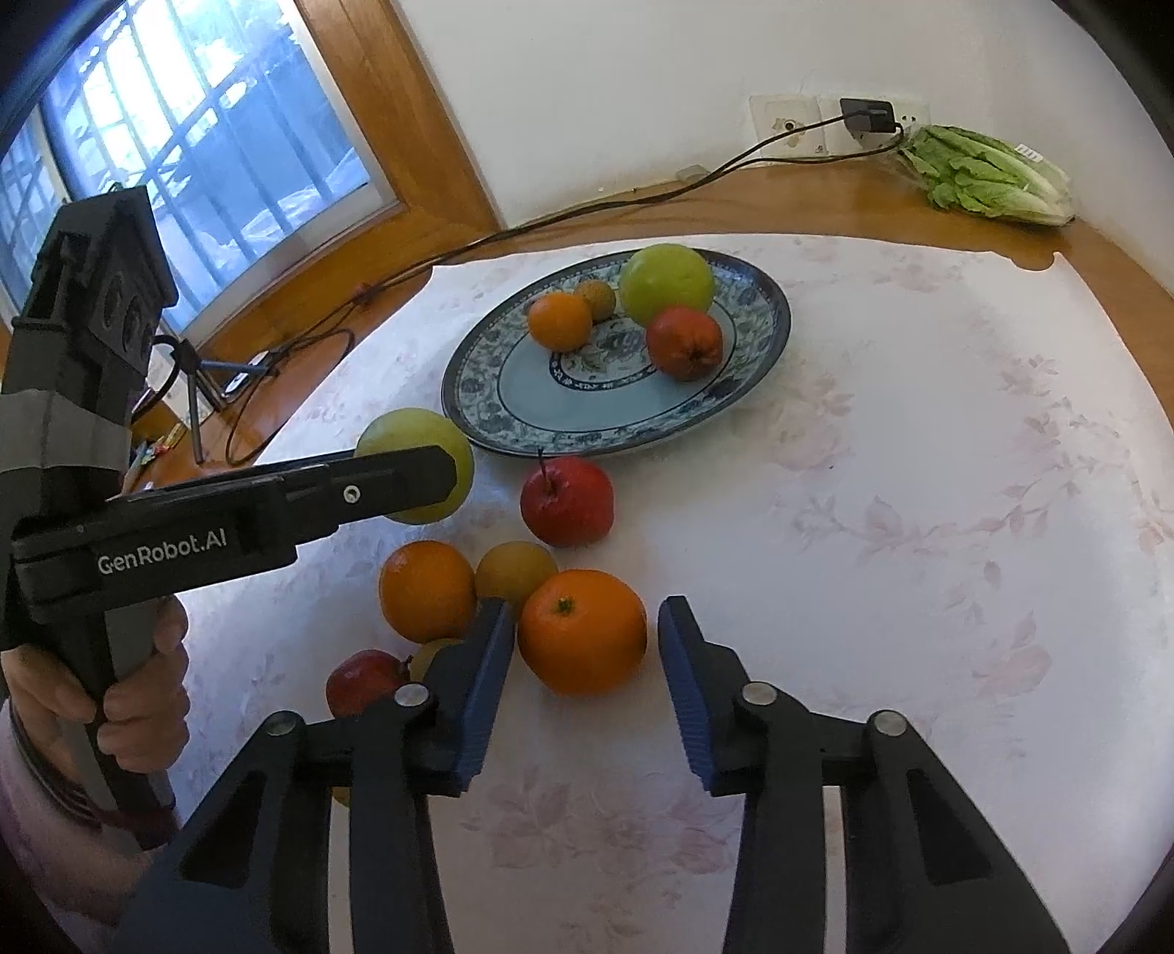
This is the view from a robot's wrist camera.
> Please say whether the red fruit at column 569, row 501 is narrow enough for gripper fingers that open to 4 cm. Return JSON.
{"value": true}
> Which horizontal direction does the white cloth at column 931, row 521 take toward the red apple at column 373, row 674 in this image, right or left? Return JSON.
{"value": "left"}
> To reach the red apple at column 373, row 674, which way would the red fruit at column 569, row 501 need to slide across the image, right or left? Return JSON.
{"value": "left"}
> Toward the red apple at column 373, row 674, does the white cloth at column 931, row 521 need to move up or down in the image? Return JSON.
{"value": "down"}
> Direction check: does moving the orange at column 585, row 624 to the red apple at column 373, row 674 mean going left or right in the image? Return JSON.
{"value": "left"}
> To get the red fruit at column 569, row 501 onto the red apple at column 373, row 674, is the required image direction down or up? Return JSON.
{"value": "down"}
